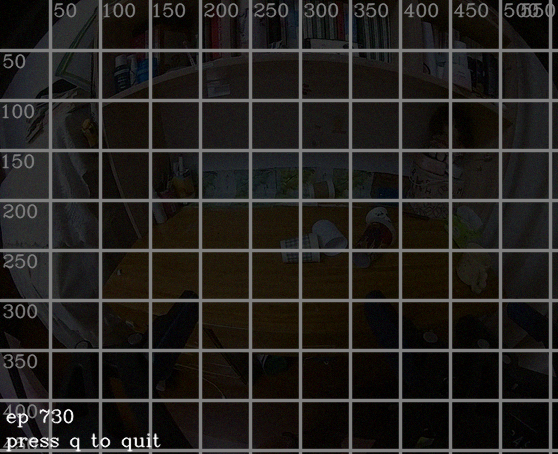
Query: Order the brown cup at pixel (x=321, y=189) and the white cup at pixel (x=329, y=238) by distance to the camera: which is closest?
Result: the white cup
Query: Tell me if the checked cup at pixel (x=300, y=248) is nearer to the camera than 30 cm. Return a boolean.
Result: false
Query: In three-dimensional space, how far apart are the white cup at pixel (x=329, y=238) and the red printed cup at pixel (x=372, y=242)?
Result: Approximately 10 cm.
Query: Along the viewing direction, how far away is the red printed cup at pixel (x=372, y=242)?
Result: Depth: 46 cm.
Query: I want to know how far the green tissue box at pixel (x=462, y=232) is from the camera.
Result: Its depth is about 49 cm.
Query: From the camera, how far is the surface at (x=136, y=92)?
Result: 34 cm or so.
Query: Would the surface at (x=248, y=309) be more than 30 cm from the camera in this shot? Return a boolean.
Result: true
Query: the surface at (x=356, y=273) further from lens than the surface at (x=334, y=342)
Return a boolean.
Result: true
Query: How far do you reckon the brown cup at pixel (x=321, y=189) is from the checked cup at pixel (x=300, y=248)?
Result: That's roughly 32 cm.
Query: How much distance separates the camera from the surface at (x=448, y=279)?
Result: 42 cm from the camera.
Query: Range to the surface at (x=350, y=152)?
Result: Somewhere near 69 cm.
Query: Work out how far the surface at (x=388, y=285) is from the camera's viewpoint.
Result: It's about 44 cm away.
